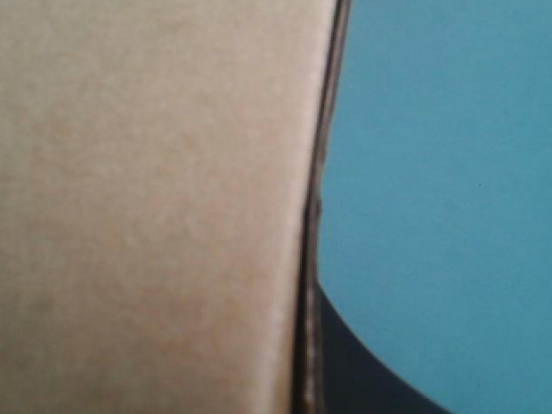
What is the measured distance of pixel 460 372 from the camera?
0.334 meters

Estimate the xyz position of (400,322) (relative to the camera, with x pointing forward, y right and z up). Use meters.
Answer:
(0.333, 0.092, -0.086)

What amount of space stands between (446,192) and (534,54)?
152mm

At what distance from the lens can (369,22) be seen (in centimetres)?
36.1

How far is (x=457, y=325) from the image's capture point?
1.109 feet

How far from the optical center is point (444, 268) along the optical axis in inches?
13.49

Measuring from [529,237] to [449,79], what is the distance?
0.468 ft

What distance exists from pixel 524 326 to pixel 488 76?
204mm

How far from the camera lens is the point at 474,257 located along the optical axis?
347mm

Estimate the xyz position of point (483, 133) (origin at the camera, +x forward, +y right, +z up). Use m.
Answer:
(0.363, 0.171, 0.061)

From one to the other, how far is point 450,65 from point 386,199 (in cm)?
13.0

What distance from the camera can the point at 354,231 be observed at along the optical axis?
33.7cm

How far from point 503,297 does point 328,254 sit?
141 mm

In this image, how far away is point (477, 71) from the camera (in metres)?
0.369

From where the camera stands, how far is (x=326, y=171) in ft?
1.114

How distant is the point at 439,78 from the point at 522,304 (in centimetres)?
19.0

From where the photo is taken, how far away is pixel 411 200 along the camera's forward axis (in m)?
0.346

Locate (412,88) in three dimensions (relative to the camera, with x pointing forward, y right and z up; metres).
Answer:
(0.359, 0.112, 0.097)
